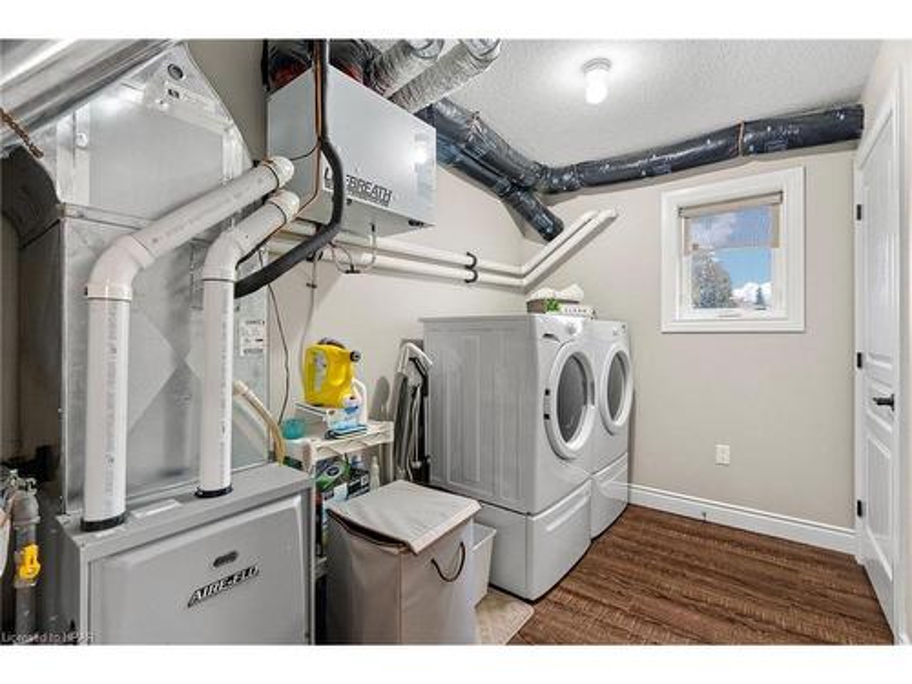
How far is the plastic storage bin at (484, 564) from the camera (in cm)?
183.6
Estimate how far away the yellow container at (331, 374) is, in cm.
154.9
